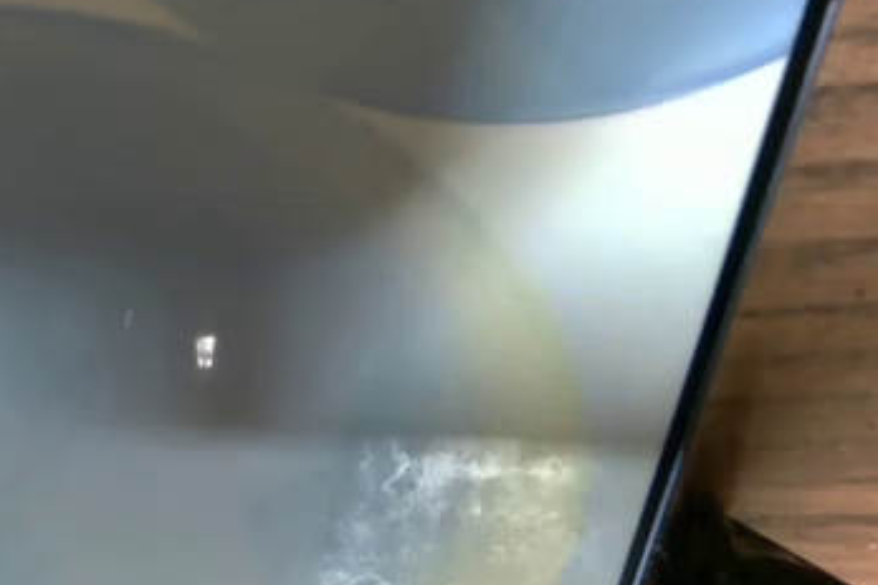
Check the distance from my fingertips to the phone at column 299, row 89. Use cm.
5.7 cm

